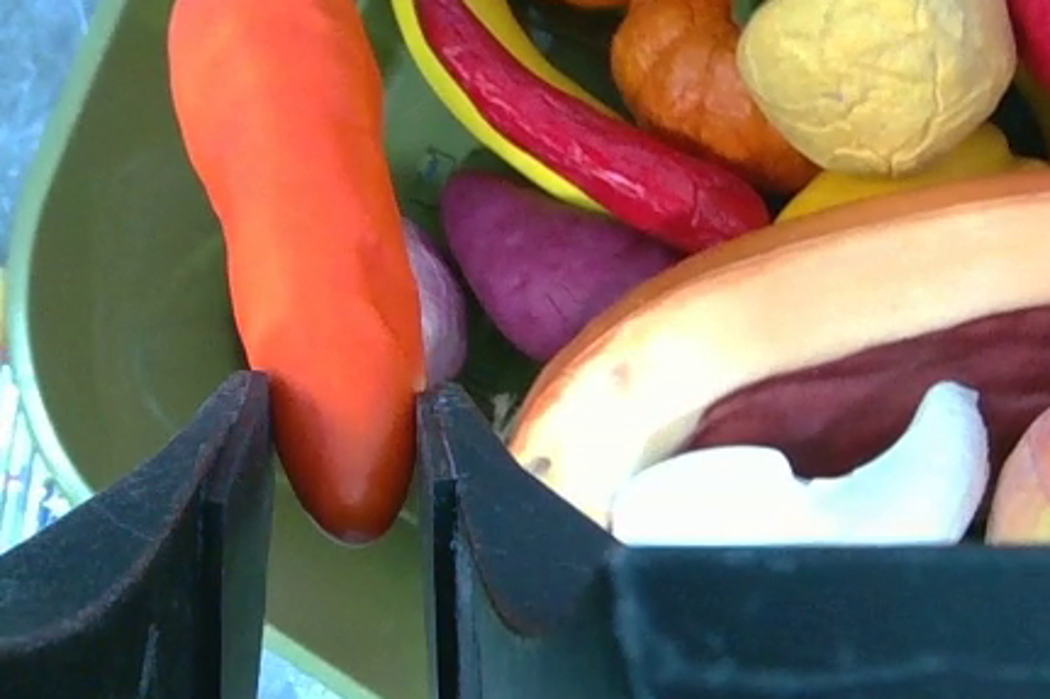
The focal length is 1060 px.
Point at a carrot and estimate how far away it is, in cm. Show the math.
Pixel: (274, 59)
Endpoints: (219, 223), (387, 174)
Apparent size = √((387 - 219)² + (223 - 174)²) = 175 px
Physical size ≈ 2.7 cm
Distance = focal length · physical size / apparent size = 1060 · 2.7 / 175 = 16.4 cm
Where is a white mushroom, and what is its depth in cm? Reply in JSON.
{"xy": [717, 495], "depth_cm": 24.3}
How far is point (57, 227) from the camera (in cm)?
27.3
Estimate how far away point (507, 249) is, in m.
0.33
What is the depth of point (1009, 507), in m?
0.21
